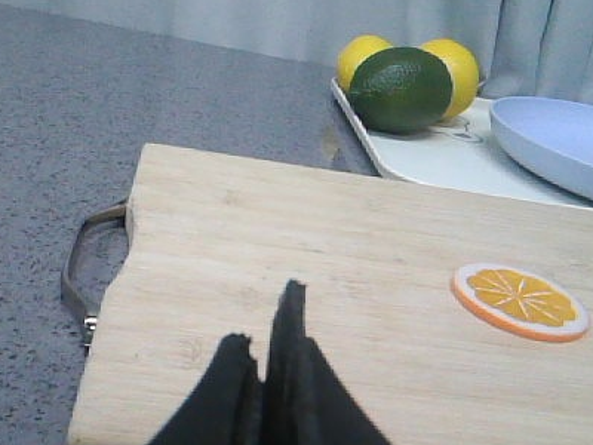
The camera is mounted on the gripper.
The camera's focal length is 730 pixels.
Q1. Point <267, 402> is it farther from camera than point <555, 383>? (yes/no)
A1. No.

Q2. Okay, point <98, 6> versus point <586, 169>: which one's closer to the camera?
A2. point <586, 169>

Q3. distance camera point <12, 140>
Measure in cm. Number only.
A3. 40.5

Q4. Determine the distance from point <403, 6> to point <555, 383>. Measure in cm. Number only.
A4. 56.4

Q5. Work out which of point <403, 6> and point <211, 183> is closer to the camera.
A5. point <211, 183>

Q6. If you stretched a string from point <12, 140> straight to point <267, 402>, how long would it be? Measure in cm. Number only.
A6. 33.9

Q7. Tell me the distance between point <586, 169> and point <98, 6>. Measure in cm. Number only.
A7. 48.2

